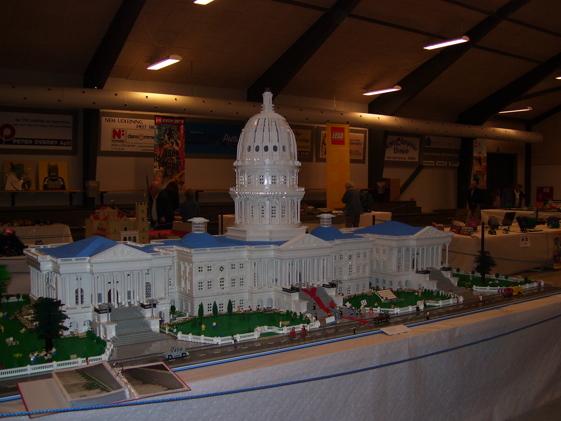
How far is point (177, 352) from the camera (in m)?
2.837
